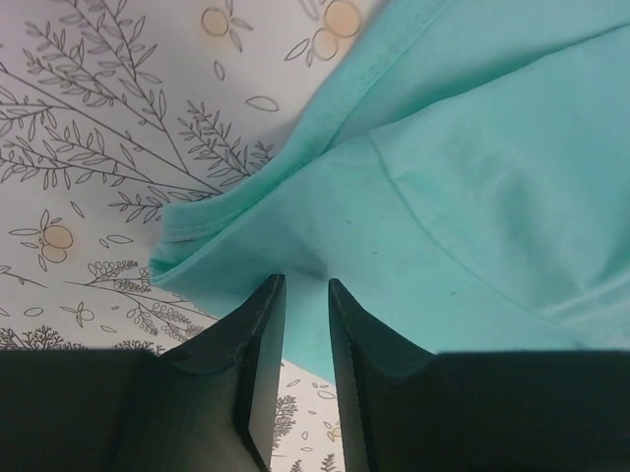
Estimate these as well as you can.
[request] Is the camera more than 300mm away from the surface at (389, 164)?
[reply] No
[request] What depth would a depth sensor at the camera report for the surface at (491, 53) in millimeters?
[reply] 141mm
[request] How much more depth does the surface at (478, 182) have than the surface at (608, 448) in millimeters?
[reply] 125mm
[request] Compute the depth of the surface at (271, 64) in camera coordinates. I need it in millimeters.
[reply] 132mm
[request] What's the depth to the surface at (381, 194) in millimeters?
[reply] 153mm
